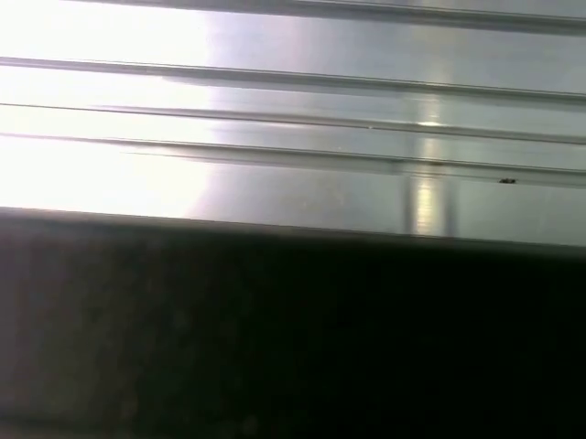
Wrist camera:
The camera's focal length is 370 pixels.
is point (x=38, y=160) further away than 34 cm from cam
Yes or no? no
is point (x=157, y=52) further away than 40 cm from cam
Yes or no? no
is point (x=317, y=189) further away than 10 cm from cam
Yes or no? yes
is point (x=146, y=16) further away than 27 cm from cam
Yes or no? no
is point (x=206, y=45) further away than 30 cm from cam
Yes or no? no
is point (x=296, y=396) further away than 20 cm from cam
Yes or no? no
